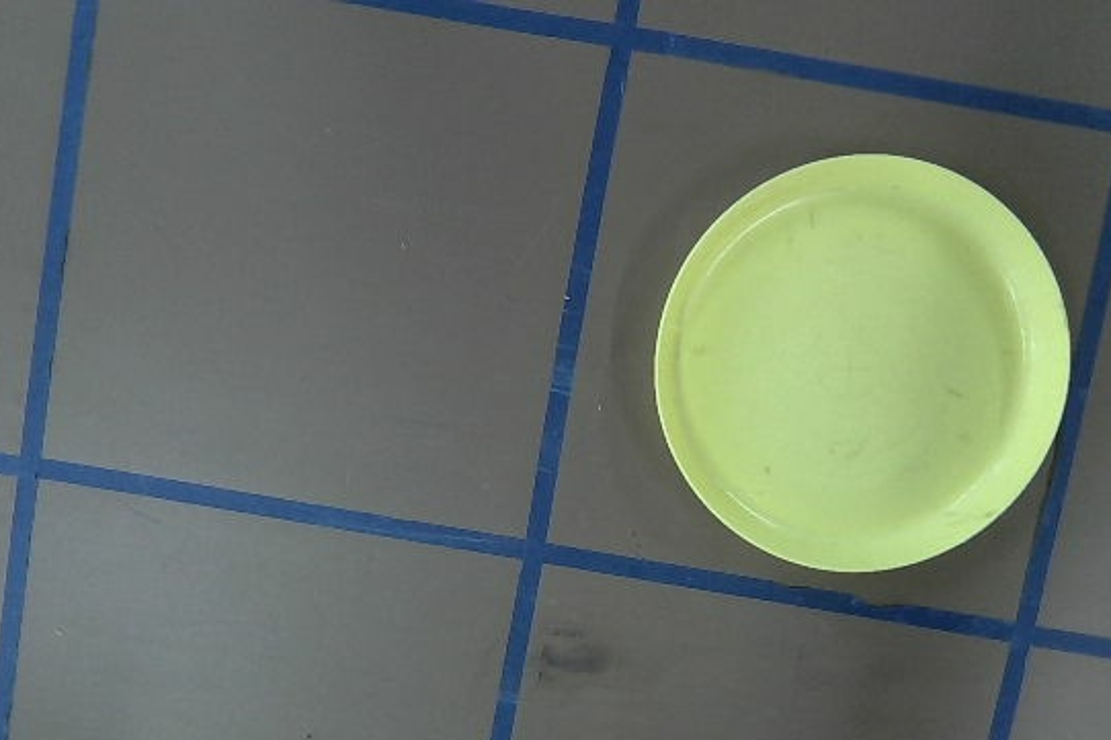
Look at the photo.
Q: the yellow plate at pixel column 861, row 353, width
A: About 0.184m.
